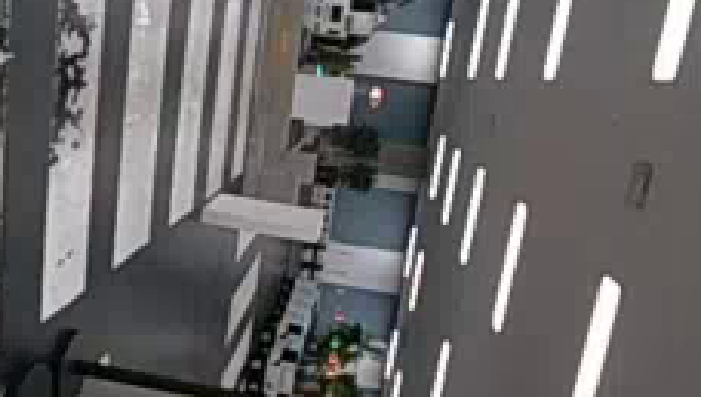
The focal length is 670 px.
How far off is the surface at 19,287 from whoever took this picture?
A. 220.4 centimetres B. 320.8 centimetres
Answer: A.
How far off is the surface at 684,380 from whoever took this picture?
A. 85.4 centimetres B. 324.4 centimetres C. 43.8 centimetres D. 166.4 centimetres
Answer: B.
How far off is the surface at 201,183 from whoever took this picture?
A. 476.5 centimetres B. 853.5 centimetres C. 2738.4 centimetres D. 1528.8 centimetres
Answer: A.
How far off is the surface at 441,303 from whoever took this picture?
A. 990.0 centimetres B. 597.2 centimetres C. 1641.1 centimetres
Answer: A.
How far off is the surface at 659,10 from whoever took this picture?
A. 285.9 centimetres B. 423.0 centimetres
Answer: B.
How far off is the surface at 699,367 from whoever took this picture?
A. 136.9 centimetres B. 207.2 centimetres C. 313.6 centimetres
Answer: C.
